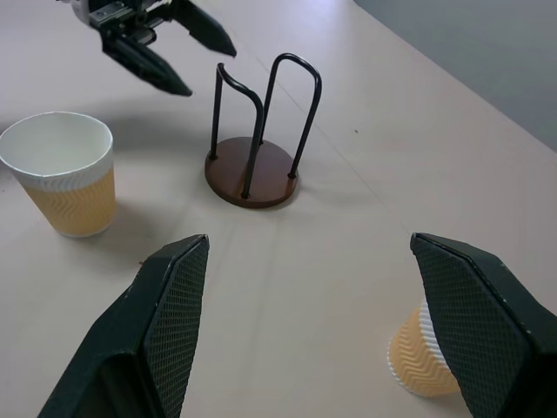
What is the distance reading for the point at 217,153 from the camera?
389 mm

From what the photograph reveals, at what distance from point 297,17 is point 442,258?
794 millimetres

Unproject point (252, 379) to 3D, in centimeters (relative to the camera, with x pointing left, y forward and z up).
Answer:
(1.5, 25.6, -12.5)

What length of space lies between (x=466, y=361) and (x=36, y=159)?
0.310m

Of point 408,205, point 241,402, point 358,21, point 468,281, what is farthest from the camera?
point 358,21

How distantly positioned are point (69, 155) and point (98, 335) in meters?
0.276

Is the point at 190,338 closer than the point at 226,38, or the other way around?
the point at 190,338

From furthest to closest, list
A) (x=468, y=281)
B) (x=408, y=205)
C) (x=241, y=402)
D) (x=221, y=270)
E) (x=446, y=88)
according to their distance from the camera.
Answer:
1. (x=446, y=88)
2. (x=408, y=205)
3. (x=221, y=270)
4. (x=241, y=402)
5. (x=468, y=281)

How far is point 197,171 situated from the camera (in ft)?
1.241

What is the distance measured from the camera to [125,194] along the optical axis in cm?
33.9

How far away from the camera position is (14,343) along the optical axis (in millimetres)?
240

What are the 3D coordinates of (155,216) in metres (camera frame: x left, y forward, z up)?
(0.114, 0.330, -0.004)

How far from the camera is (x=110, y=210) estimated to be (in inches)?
11.88

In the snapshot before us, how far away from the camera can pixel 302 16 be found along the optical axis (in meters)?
0.761

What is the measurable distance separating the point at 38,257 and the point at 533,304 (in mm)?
329

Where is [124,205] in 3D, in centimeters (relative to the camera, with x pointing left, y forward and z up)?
(14.4, 33.1, 0.7)

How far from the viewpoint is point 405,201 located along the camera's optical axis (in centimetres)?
42.1

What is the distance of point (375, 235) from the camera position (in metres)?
0.374

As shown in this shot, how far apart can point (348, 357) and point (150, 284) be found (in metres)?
0.253

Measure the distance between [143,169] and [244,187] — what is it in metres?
0.112

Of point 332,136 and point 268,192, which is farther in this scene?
point 332,136

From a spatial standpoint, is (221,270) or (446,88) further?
(446,88)

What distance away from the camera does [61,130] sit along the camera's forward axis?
0.275 metres
